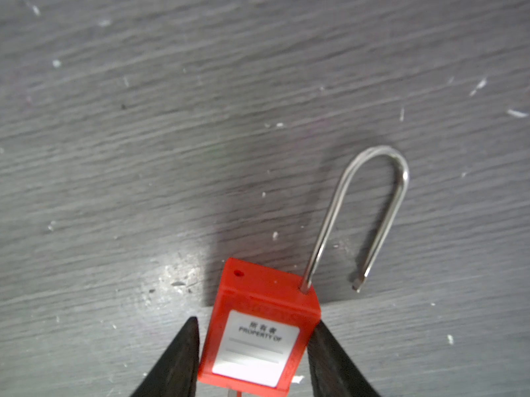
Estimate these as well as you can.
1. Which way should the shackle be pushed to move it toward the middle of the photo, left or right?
left
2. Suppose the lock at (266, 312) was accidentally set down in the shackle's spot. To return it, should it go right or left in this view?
left
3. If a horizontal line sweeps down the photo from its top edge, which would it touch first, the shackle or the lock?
the shackle
